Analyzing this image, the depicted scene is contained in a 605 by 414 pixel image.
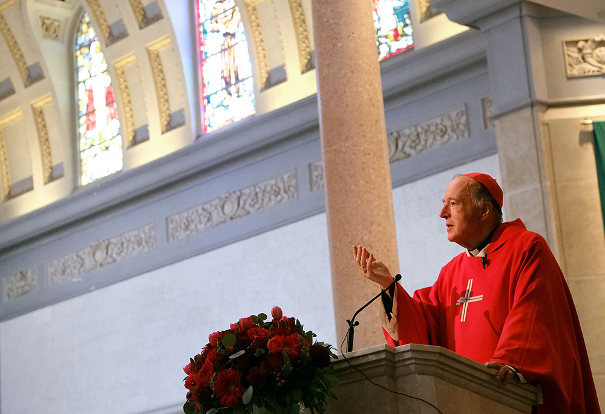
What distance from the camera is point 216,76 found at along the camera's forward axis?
20.4 metres

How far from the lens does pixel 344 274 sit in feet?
33.1

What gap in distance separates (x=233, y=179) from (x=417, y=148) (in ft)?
11.8

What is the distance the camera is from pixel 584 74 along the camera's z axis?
1372cm

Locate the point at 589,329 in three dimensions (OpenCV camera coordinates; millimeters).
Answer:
(2129, 906, 12550)

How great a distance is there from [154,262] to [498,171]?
6.47 meters

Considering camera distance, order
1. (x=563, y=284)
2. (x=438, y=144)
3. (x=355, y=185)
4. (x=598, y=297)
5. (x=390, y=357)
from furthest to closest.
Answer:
(x=438, y=144)
(x=598, y=297)
(x=355, y=185)
(x=563, y=284)
(x=390, y=357)

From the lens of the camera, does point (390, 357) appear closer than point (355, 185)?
Yes

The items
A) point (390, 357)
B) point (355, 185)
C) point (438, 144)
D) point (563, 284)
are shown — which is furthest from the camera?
point (438, 144)

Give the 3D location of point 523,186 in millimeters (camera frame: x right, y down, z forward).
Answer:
(1717, -160, 13173)

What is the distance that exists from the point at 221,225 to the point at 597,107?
6332 mm

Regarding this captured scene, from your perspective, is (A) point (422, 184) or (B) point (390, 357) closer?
(B) point (390, 357)

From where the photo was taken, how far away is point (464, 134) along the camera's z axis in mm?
15241

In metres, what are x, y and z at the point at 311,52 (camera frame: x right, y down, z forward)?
(0.10, -1.67, 18.27)

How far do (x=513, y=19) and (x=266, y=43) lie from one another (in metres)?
5.66

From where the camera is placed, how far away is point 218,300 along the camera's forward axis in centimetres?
1838

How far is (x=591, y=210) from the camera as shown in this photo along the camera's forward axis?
13.1 m

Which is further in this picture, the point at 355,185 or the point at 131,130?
the point at 131,130

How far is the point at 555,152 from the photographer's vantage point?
13.3m

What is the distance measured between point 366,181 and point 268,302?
7246 millimetres

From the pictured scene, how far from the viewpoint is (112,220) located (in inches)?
833

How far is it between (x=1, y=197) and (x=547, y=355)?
18.3 metres

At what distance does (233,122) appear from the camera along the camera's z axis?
19.7 metres
